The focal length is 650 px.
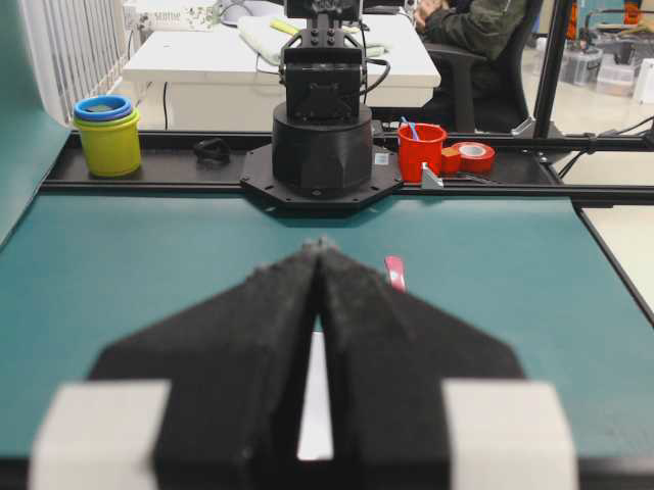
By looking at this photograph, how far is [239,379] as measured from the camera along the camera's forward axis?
0.064 meters

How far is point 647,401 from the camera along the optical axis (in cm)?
52.0

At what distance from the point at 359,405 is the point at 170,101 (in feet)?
4.377

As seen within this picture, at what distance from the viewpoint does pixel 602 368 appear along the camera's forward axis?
0.549 metres

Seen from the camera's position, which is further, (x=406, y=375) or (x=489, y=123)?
(x=489, y=123)

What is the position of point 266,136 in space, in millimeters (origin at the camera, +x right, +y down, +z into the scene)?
(-66, -141, 879)

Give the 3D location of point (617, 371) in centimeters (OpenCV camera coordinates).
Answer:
(25.5, 11.0, 54.7)

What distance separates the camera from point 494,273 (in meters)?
0.652

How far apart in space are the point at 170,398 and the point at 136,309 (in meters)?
0.531

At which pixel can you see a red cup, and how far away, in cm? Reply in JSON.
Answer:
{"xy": [419, 151], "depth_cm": 79.4}

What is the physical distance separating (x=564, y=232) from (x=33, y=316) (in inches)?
21.85

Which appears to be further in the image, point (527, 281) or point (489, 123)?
point (489, 123)

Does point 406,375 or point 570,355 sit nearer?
point 406,375

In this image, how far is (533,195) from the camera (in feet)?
2.621

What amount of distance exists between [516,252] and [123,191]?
44.5 centimetres

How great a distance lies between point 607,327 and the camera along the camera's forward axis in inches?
23.46

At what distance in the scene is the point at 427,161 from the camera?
799mm

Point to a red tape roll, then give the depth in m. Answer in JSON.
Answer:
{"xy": [472, 157], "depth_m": 0.824}

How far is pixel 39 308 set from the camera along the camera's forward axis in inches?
22.20
